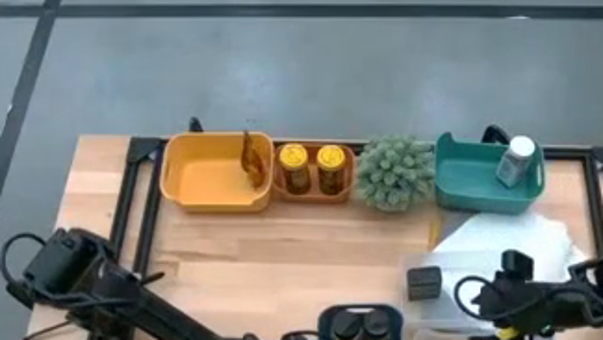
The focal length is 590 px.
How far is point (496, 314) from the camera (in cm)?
76.9
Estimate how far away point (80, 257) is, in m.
0.685
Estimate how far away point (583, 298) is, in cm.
70.7
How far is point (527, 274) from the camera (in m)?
0.849
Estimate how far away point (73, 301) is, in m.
0.659
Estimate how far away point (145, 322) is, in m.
0.666
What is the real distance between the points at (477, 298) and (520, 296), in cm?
18.6
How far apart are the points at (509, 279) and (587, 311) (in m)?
0.153
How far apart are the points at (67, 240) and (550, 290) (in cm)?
56.0
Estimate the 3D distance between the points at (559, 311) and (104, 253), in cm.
52.8
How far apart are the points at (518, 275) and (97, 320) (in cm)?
63.3
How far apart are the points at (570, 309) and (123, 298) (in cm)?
51.5
